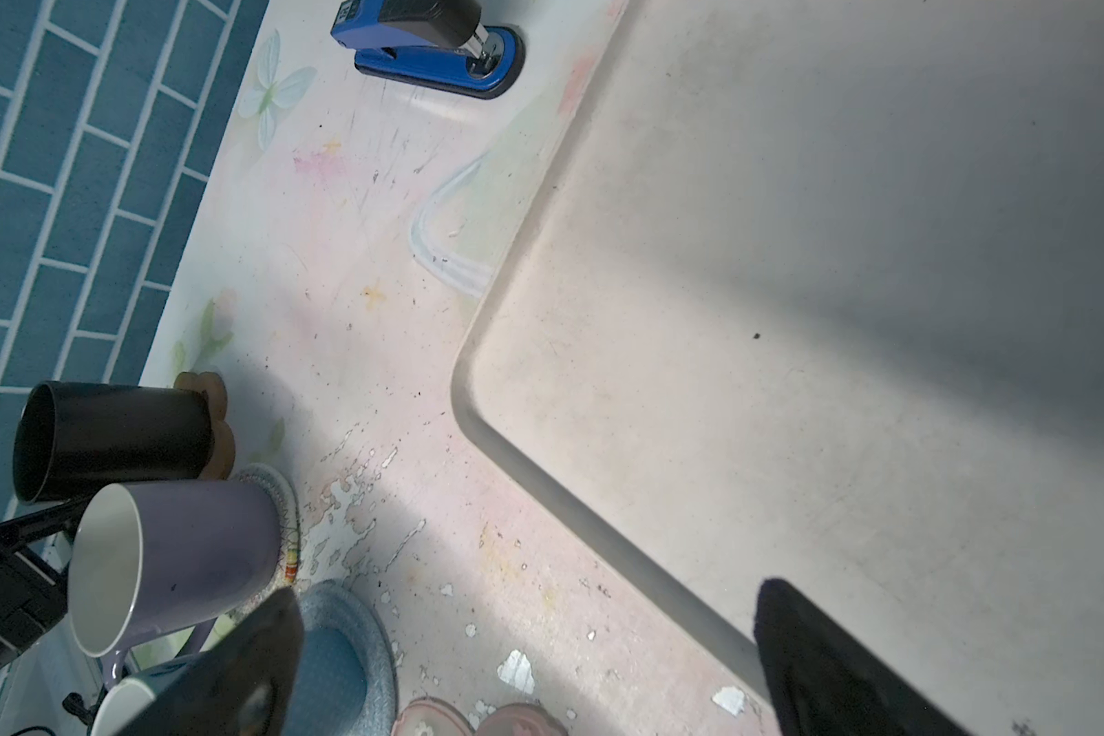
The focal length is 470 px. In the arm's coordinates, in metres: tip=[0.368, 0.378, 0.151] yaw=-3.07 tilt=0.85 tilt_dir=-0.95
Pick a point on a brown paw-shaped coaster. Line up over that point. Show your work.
Brown paw-shaped coaster: pixel (222, 435)
Spot straight below the gripper: (670, 525)
Offset right in the picture: about -0.365 m
Offset up in the picture: about 0.043 m
Picture right, in the arm's axes = (cos(yaw), sin(yaw)) = (cos(-3.07), sin(-3.07)) = (-0.997, -0.072)
Picture up, in the arm's axes = (-sin(yaw), cos(yaw)) = (0.072, -0.997)
Move = offset right * picture right + offset up * picture up = -0.365 * (-0.997, -0.072) + 0.043 * (0.072, -0.997) = (0.367, -0.017) m
Target = tip + move = (0.368, 0.378) + (0.367, -0.017) = (0.735, 0.361) m
Distance to move = sqrt(0.367^2 + (-0.017)^2) = 0.367 m
Already lined up (within 0.02 m)? 0.367 >= 0.02, so no
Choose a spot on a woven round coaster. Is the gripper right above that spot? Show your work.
Woven round coaster: pixel (283, 511)
Spot straight below the gripper: (670, 525)
Offset right in the picture: about -0.276 m
Offset up in the picture: about -0.009 m (measured parallel to the ground, though from here the point appears above the landing spot)
Picture right, in the arm's axes = (cos(yaw), sin(yaw)) = (cos(-3.07), sin(-3.07)) = (-0.997, -0.072)
Picture up, in the arm's axes = (-sin(yaw), cos(yaw)) = (0.072, -0.997)
Move = offset right * picture right + offset up * picture up = -0.276 * (-0.997, -0.072) + (-0.009) * (0.072, -0.997) = (0.275, 0.029) m
Target = tip + move = (0.368, 0.378) + (0.275, 0.029) = (0.643, 0.407) m
Distance to move = sqrt(0.275^2 + 0.029^2) = 0.277 m
Lined up (within 0.02 m)? 0.277 >= 0.02, so no
